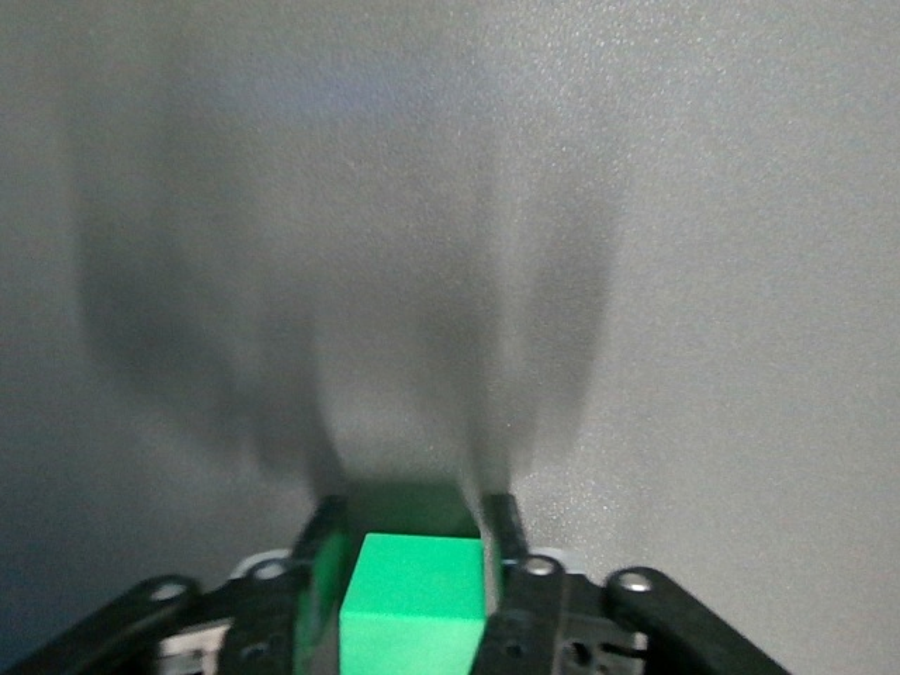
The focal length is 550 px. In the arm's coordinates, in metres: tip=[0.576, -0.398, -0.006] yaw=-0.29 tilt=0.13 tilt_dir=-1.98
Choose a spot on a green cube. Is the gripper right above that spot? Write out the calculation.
Green cube: at (414, 603)
Going straight down, the gripper lands at: (420, 549)
Error right in the image ≈ 0.002 m
Error up in the image ≈ 0.013 m (measured parallel to the ground, though from here the point appears below the landing spot)
Image right, in the arm's axes = (cos(yaw), sin(yaw)) = (cos(-0.29), sin(-0.29)) = (0.958, -0.286)
Image up, in the arm's axes = (-sin(yaw), cos(yaw)) = (0.286, 0.958)
Move = error right * image right + error up * image up = 0.002 * (0.958, -0.286) + 0.013 * (0.286, 0.958) = (0.006, 0.012) m
New position = tip + move = (0.576, -0.398) + (0.006, 0.012) = (0.582, -0.386) m
Length of the move = sqrt(0.006^2 + 0.012^2) = 0.013 m
Lined up (within 0.02 m)? 0.013 < 0.02, so yes
